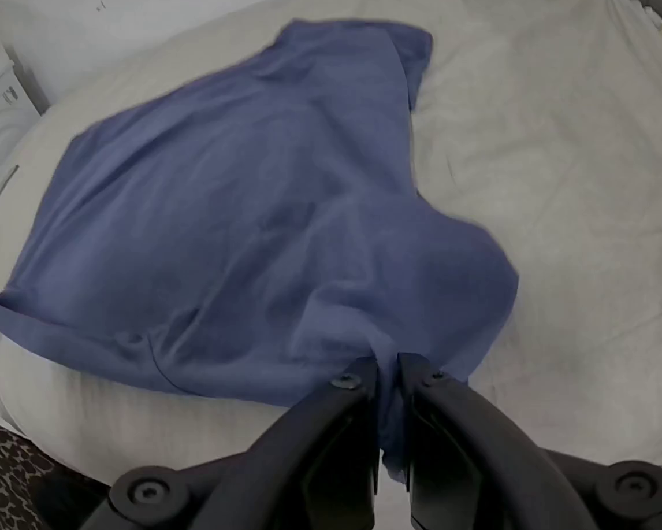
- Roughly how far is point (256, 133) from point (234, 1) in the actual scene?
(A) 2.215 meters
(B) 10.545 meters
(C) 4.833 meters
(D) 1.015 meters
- (D)
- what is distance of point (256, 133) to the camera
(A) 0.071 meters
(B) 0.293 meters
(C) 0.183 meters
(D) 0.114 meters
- (B)
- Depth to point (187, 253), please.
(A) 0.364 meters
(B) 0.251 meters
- (B)
